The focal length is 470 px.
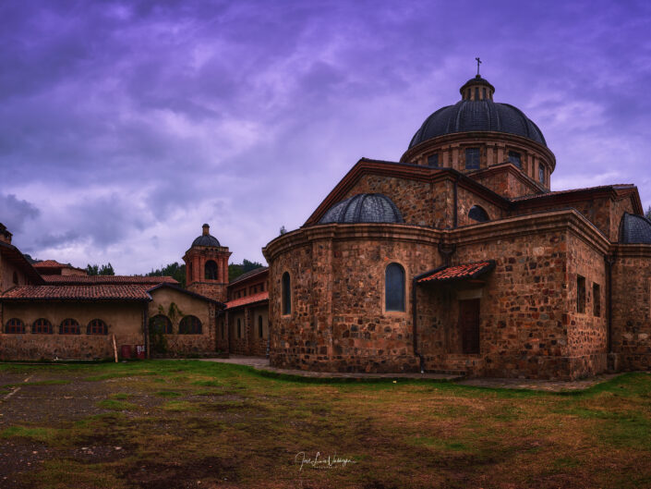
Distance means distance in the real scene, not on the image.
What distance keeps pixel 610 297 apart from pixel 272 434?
1588 centimetres

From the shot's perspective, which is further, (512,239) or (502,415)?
(512,239)

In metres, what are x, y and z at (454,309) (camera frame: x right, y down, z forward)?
(4.45, 2.22, 16.25)

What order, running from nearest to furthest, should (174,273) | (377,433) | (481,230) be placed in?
(377,433)
(481,230)
(174,273)

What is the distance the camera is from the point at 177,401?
9.95 metres

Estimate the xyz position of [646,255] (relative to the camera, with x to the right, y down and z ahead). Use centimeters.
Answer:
(1200, 41, 1764)

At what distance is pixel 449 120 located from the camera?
26.1 m

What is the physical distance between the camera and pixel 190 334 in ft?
89.8

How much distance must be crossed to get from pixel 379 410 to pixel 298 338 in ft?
24.5

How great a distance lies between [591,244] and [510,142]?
1071cm

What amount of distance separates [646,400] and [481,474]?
296 inches

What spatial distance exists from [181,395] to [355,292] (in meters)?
6.50

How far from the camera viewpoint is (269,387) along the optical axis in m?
12.7

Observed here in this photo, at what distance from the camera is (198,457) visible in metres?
5.63

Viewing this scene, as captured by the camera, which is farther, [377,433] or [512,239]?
[512,239]

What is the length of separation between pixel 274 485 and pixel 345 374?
31.7 feet

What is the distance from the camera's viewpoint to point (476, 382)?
13422mm

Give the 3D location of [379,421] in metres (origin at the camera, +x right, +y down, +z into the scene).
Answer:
(0.93, 3.01, 8.06)

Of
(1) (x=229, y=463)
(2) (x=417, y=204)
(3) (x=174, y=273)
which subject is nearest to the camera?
(1) (x=229, y=463)

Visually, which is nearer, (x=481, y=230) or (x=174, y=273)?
(x=481, y=230)

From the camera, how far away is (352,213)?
1738cm

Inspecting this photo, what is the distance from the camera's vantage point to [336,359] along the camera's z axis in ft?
49.5

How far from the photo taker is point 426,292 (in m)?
16.0
